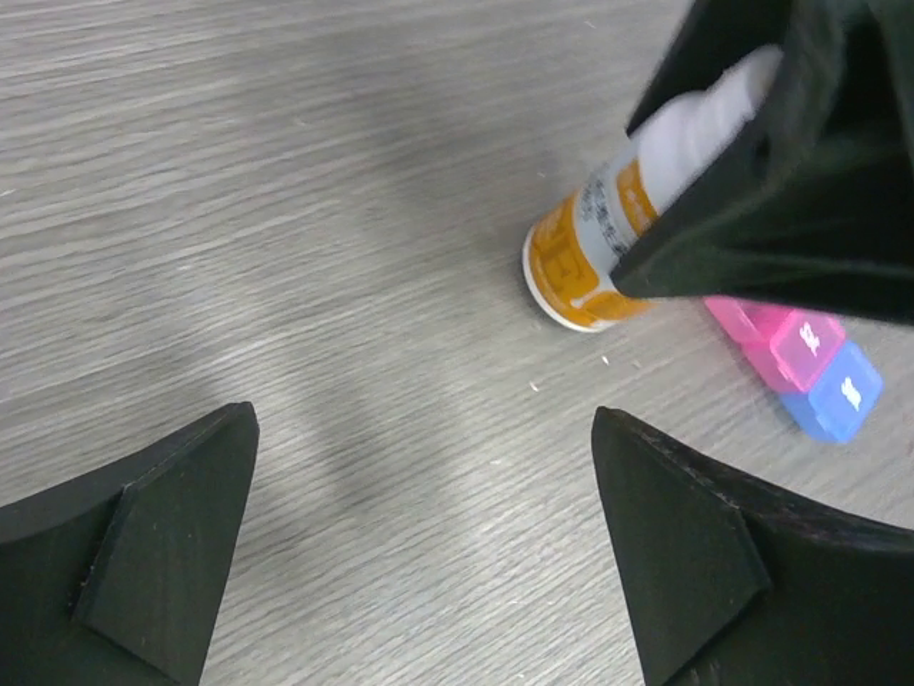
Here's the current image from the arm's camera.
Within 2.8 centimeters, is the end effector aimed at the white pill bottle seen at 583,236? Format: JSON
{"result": false}

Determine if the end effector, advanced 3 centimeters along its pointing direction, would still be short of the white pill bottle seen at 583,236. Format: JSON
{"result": true}

